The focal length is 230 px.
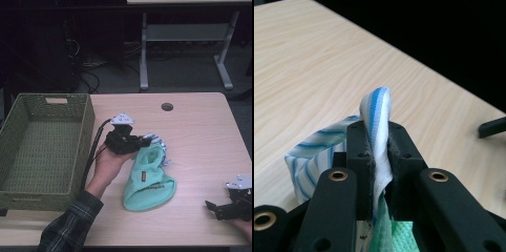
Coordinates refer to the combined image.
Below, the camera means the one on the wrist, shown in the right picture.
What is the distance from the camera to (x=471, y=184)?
28.8 centimetres

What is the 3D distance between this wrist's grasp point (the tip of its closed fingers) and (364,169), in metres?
0.038

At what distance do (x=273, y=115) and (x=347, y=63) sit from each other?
0.530 ft

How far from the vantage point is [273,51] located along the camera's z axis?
32.8 cm

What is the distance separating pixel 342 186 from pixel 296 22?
41.9cm

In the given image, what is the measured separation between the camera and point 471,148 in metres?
0.332

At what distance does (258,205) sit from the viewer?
0.186 metres

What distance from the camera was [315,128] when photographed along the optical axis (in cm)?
26.0

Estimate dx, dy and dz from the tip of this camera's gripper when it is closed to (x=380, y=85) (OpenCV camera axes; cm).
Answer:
(0.4, -7.0, 24.3)

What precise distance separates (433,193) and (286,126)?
0.221 m

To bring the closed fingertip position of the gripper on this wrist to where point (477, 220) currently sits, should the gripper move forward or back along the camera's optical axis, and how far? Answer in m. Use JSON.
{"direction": "back", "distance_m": 0.058}

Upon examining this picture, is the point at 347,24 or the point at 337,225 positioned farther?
the point at 347,24

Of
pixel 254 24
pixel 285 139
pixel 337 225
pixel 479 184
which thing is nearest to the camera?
pixel 337 225

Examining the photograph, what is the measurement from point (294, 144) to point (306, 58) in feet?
0.538

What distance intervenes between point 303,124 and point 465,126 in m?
0.240

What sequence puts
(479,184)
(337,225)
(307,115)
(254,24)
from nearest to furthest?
(337,225) → (307,115) → (479,184) → (254,24)

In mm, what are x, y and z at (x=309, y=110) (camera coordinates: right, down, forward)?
(-88, -19, 276)

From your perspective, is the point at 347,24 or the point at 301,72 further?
the point at 347,24

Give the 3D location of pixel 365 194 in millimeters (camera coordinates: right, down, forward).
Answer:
(-5, 23, 77)

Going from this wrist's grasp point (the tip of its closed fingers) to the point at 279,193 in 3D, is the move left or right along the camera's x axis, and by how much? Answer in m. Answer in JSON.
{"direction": "left", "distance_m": 0.088}

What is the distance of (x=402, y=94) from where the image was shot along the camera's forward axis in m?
0.362

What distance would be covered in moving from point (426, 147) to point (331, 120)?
0.128 m

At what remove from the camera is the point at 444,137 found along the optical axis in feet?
1.076

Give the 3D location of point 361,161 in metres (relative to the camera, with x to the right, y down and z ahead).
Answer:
(-0.006, 0.012, 0.077)

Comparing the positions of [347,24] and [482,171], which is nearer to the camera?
[482,171]

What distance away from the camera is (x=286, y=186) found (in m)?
0.206

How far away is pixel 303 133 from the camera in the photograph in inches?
9.86
